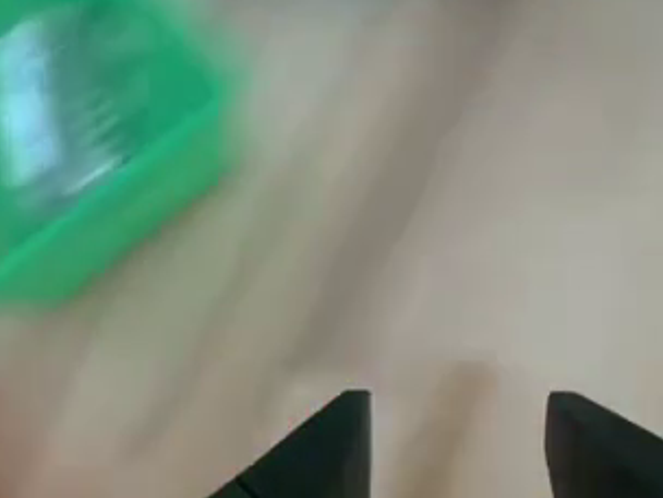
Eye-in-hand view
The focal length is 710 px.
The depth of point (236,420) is 23.9 cm.
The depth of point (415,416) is 23.0 cm.
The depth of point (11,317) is 26.3 cm.
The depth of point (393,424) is 23.0 cm.
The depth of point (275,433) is 23.6 cm.
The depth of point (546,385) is 22.7 cm.
